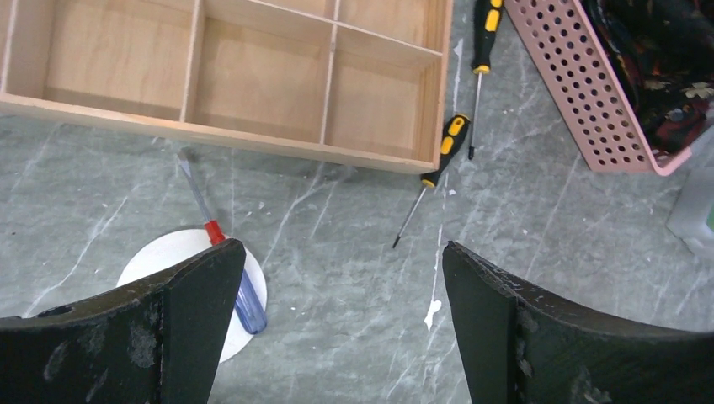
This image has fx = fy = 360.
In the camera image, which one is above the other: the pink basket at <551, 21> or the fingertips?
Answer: the pink basket at <551, 21>
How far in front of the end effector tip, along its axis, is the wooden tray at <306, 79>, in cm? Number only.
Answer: 23.2
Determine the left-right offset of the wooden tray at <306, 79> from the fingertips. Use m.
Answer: 0.044 left
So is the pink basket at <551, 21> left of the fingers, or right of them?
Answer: right
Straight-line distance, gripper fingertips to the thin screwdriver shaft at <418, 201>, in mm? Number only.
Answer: 247
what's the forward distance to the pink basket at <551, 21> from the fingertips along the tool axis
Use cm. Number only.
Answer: 32.4
